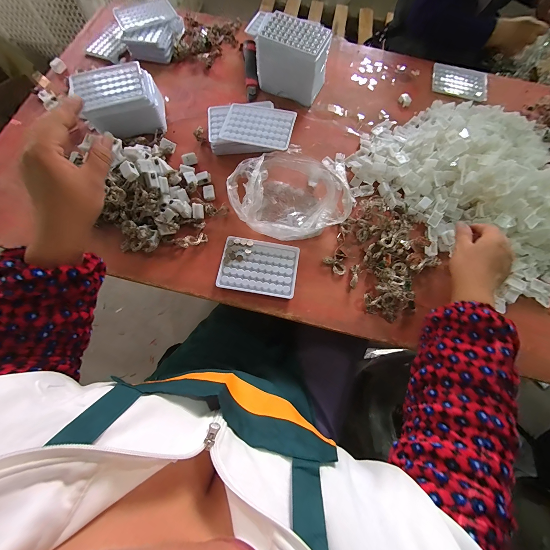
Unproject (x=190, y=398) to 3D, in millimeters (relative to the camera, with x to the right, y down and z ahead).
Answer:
(-95, 138, 275)

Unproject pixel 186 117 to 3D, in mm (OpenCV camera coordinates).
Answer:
(-194, -345, 538)

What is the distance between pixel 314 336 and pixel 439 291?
9.39 inches

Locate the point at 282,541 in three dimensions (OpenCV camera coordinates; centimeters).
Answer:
(0.5, 18.4, 17.0)

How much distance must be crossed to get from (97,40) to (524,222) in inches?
39.43

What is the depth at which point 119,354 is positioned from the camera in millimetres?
845

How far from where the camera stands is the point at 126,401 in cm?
24.4

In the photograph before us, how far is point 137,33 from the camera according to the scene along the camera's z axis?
0.559 metres

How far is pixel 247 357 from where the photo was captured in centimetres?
46.2

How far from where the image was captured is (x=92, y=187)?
27.1 centimetres

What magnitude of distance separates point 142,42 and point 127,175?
421 millimetres

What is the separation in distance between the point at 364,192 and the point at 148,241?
16.11 inches

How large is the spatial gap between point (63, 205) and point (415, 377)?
46.7 cm

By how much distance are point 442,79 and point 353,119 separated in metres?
0.269

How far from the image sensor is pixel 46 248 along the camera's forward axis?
269 mm

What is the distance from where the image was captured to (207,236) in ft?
1.442

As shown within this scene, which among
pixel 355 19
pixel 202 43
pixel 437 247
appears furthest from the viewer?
pixel 355 19

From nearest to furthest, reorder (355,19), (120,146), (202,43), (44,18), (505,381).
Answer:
(505,381)
(120,146)
(202,43)
(44,18)
(355,19)

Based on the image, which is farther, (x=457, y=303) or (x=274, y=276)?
(x=274, y=276)

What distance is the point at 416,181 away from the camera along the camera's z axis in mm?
470

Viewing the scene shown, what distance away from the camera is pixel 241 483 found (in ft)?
0.691

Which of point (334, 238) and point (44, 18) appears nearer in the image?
point (334, 238)

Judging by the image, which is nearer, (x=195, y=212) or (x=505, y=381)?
(x=505, y=381)
